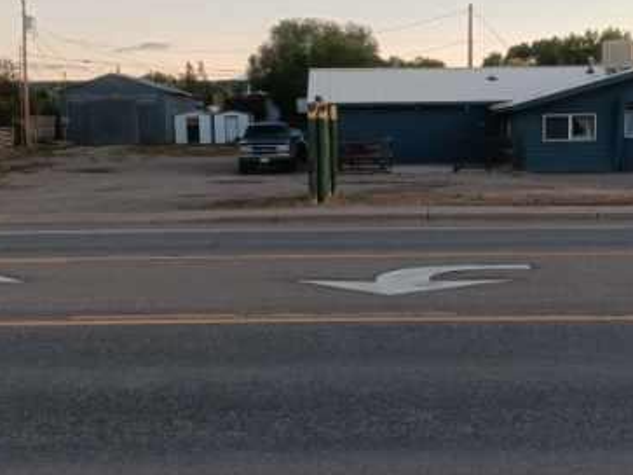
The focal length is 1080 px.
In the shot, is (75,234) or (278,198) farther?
(278,198)

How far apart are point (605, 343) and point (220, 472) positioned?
3.58 m

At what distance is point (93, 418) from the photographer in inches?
237

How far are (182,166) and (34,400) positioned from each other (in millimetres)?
35284

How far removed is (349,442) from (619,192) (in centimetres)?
1845

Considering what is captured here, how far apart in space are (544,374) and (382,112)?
1378 inches

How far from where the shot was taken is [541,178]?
31008 mm

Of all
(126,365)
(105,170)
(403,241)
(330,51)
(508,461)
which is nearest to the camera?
(508,461)

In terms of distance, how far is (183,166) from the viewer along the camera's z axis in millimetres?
41281

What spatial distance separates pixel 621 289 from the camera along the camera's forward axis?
32.6 ft

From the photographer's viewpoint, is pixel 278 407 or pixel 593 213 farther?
pixel 593 213

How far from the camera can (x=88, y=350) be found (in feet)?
25.4

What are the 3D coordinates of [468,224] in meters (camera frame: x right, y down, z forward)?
(2.52, -0.22, 17.76)

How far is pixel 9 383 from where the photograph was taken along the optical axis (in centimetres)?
682

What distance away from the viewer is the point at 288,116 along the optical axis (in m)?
72.5

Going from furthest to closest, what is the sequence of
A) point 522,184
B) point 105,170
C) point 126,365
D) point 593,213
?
point 105,170 → point 522,184 → point 593,213 → point 126,365

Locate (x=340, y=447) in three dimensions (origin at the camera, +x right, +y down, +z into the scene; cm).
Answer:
(12, 105, 536)

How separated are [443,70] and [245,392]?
40.2m

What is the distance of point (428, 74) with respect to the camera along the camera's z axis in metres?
44.6

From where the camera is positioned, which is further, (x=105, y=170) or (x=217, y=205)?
(x=105, y=170)

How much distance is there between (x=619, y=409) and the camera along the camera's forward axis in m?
5.89

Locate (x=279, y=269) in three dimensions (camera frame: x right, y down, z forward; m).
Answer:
(-0.40, 0.35, 11.84)

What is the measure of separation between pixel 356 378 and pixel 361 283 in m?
3.90
